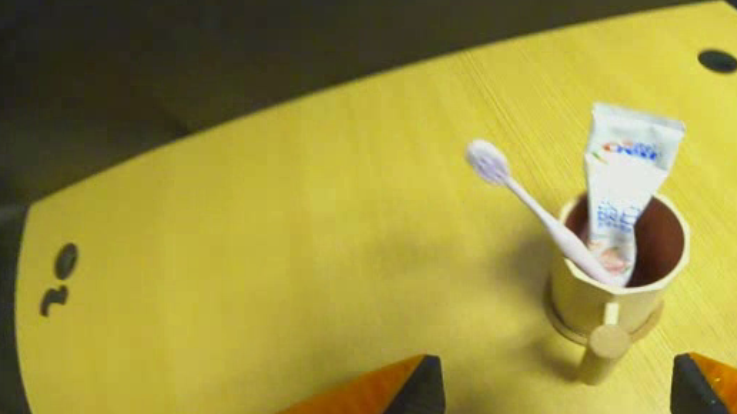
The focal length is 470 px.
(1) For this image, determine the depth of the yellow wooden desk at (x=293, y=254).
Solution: 40 cm from the camera.
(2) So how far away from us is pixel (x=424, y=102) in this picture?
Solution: The camera is 46 cm from pixel (x=424, y=102).
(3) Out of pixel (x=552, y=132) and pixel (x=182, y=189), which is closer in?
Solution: The nearer one is pixel (x=552, y=132).
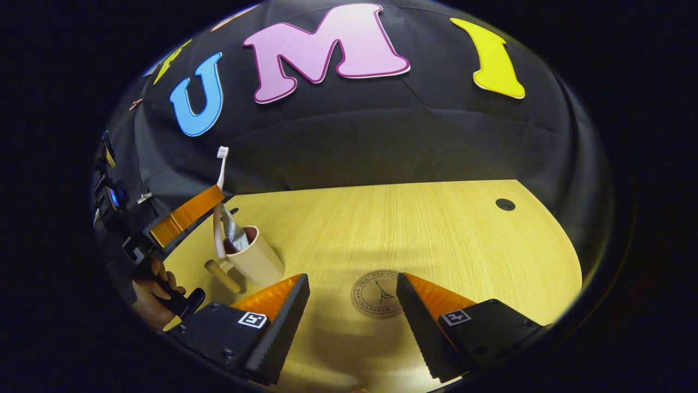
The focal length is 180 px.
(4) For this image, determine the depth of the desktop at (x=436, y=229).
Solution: 30 cm from the camera.
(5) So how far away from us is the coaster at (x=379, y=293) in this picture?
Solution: The camera is 22 cm from the coaster at (x=379, y=293).
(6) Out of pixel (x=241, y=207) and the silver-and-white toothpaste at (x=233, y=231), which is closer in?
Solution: The nearer one is the silver-and-white toothpaste at (x=233, y=231).
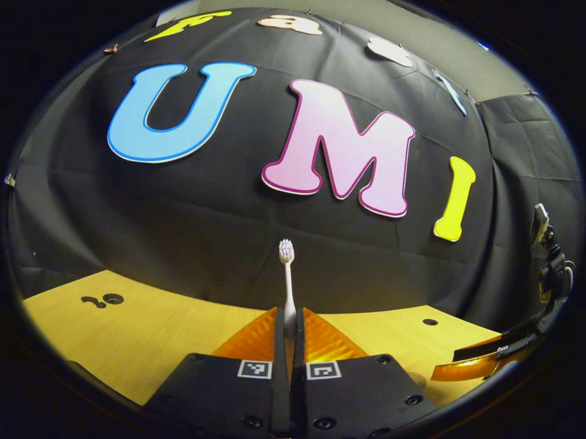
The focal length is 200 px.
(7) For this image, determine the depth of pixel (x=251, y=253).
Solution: 39 cm from the camera.
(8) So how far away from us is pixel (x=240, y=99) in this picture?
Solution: The camera is 31 cm from pixel (x=240, y=99).
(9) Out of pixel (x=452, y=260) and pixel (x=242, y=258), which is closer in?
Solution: The nearer one is pixel (x=242, y=258).
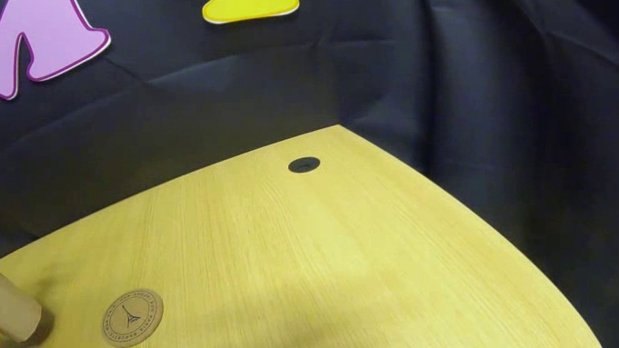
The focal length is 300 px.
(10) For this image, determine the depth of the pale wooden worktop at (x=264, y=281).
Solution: 28 cm from the camera.
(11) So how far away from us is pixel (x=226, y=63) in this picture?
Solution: The camera is 47 cm from pixel (x=226, y=63).
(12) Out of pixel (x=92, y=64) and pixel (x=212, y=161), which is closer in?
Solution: The nearer one is pixel (x=92, y=64).
